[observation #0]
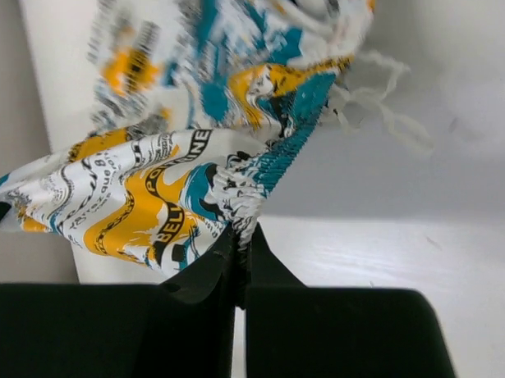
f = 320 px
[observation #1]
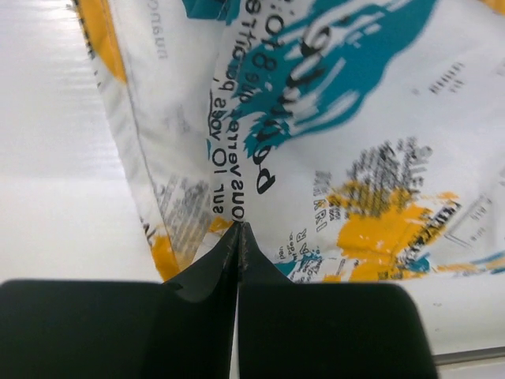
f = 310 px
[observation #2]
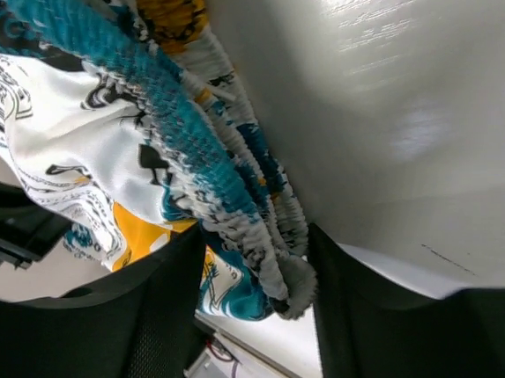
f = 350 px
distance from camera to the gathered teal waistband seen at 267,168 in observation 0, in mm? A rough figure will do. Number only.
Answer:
152
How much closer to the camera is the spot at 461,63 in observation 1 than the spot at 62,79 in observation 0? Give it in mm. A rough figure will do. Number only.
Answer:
467
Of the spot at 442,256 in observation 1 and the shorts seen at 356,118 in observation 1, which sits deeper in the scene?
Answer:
spot at 442,256 in observation 1
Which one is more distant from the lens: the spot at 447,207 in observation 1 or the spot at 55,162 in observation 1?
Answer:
spot at 447,207 in observation 1
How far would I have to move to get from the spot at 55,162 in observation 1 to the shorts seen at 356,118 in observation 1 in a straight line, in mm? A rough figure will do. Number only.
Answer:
147
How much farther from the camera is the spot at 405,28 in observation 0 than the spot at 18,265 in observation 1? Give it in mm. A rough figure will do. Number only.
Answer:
64
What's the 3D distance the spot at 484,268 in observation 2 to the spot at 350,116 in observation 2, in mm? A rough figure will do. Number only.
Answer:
61
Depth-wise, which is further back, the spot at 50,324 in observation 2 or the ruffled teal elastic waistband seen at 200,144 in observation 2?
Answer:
ruffled teal elastic waistband seen at 200,144 in observation 2
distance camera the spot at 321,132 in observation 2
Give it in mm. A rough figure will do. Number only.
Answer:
107
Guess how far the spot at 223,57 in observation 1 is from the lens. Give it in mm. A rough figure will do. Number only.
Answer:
127
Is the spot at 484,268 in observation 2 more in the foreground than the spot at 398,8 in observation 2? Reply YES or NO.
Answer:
NO.
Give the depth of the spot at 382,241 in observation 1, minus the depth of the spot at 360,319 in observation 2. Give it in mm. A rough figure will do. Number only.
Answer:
139
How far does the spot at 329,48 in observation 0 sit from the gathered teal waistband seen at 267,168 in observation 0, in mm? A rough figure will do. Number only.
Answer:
141
